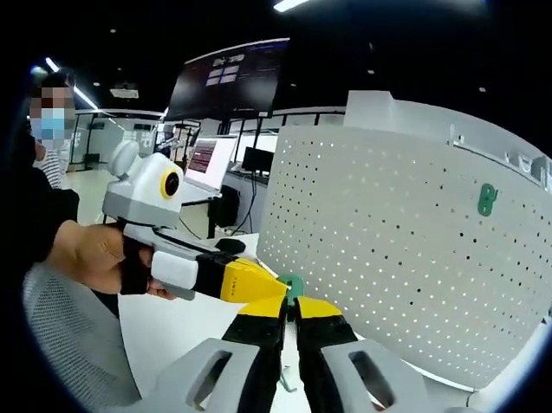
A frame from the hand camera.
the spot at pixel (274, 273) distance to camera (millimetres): 449
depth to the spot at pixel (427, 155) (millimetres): 189
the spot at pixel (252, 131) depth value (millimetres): 5502
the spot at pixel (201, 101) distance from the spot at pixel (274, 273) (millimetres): 712
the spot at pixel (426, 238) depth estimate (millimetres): 195
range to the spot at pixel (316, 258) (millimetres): 349
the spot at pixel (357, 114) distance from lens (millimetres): 2453
